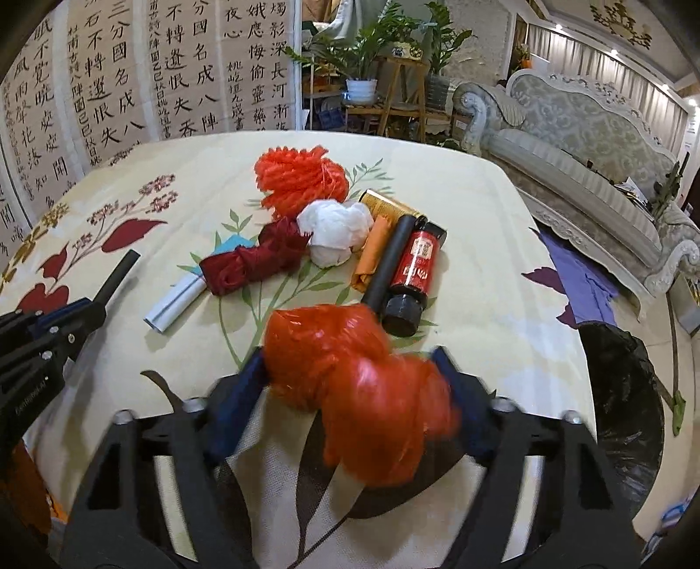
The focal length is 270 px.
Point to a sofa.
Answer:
[590, 144]

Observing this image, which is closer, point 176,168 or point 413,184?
point 413,184

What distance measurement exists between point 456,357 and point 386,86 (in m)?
1.382

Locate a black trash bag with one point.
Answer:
(621, 394)

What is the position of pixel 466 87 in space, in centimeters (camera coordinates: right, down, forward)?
(71.3, -119.9, 122.4)

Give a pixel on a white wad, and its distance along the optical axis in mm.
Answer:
(337,234), 155 mm

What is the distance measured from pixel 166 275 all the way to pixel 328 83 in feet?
4.817

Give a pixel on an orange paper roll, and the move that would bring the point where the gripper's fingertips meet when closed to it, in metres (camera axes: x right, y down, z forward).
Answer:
(372, 254), offset (0.012, -0.054, 0.034)

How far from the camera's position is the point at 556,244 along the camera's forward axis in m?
1.211

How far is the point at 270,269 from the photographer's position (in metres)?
0.159

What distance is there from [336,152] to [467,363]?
0.948 ft

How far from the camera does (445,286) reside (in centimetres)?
16.8

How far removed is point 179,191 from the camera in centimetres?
24.7

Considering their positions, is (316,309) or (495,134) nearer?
(316,309)

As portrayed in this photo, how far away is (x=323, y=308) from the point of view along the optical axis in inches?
4.18

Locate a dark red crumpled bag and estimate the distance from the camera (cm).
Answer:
(253, 258), 15.1 cm

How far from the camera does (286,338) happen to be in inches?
3.80

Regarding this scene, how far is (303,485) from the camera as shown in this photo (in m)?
0.090

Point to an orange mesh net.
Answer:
(302, 177)

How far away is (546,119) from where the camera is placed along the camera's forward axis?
51.31 inches

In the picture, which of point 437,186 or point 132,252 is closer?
point 132,252

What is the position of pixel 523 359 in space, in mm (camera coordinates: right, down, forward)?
(102, 45, 132)

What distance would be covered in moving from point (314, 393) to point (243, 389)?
27mm
